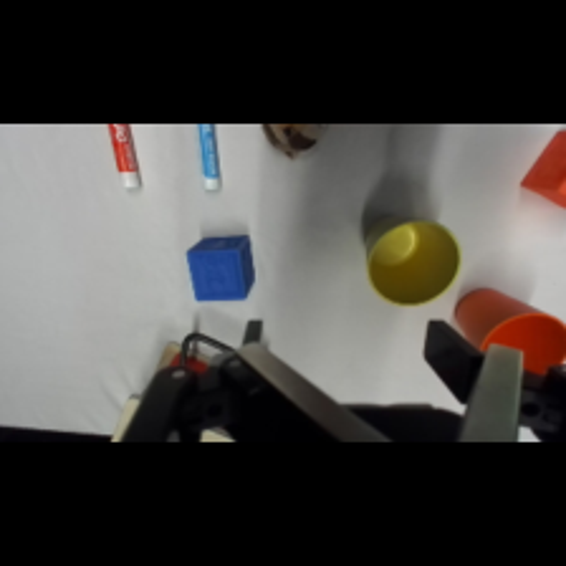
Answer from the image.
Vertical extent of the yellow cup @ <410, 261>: 73 millimeters.
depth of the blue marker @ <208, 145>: 304 millimeters.
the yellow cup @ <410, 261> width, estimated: 90 millimeters.
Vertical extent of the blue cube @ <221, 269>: 53 millimeters.
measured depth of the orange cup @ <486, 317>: 299 millimeters.
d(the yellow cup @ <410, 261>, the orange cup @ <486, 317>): 89 millimeters.
